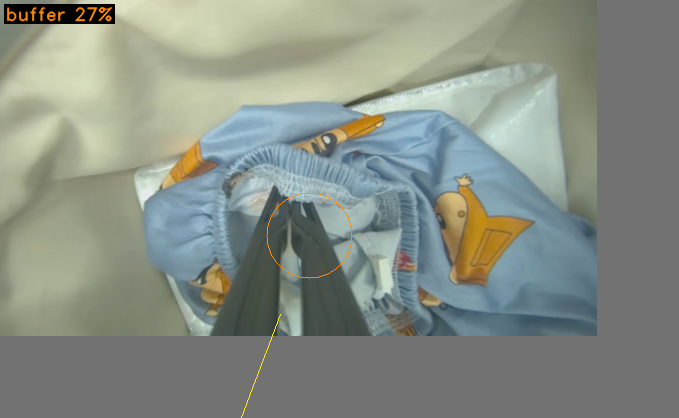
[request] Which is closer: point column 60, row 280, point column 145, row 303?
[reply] point column 60, row 280
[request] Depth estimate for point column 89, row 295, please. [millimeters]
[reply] 133mm
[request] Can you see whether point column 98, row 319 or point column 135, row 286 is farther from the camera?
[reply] point column 135, row 286
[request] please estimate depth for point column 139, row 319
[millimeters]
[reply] 156mm
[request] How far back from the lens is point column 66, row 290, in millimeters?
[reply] 123mm
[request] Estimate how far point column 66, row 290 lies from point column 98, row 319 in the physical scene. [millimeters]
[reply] 27mm
